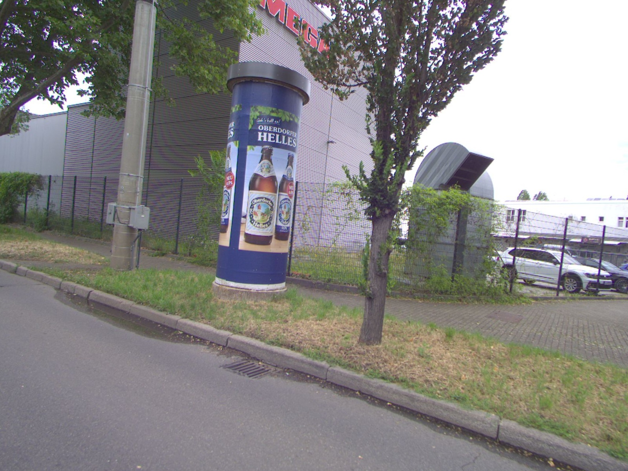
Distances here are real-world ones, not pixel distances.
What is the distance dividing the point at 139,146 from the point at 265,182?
13.2ft

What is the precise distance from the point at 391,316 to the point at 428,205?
13.0ft

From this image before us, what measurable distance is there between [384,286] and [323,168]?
17674 mm

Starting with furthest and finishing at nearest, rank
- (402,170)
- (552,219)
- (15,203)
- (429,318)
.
(552,219) → (15,203) → (429,318) → (402,170)

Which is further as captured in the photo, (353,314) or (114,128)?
(114,128)

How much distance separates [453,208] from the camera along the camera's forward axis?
32.3 feet

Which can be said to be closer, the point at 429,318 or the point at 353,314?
the point at 353,314

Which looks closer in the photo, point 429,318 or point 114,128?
point 429,318

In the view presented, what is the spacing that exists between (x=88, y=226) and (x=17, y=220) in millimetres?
5538

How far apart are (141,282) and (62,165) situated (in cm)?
2268

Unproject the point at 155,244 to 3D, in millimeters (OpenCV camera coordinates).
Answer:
(-5758, 333, 14460)

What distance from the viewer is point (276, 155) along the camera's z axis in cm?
719

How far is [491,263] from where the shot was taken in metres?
10.8

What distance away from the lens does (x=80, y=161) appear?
23741 mm

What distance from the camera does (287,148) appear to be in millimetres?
7304

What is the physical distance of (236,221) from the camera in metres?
7.14

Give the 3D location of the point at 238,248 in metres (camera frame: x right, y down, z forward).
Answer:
(-1.37, 0.23, 7.10)

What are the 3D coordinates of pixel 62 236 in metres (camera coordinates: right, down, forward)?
(-11.05, 0.06, 17.74)

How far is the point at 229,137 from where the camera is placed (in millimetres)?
7457

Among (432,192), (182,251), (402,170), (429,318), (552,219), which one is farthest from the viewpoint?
(552,219)

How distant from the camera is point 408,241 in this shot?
985cm

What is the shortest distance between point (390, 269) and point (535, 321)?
223 inches

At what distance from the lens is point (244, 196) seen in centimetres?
713
